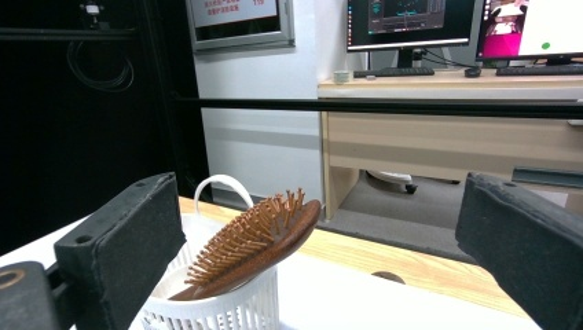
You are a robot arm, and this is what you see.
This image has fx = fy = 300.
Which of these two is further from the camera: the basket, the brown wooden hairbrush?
Looks like the basket.

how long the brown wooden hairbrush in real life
I'd guess 12.6 centimeters.

